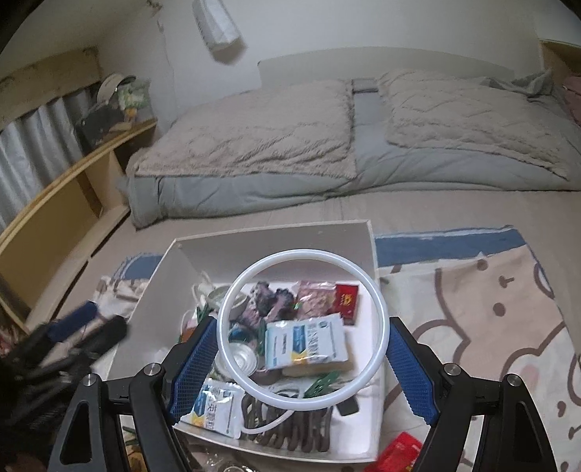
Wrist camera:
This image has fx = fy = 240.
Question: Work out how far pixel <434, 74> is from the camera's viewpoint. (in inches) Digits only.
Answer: 23.6

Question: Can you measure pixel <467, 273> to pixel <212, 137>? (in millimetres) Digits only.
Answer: 724

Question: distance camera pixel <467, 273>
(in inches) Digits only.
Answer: 12.1

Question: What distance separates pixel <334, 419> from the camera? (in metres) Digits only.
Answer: 0.214

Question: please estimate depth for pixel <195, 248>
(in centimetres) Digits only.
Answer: 37.5

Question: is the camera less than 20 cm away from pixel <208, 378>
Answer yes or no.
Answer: No

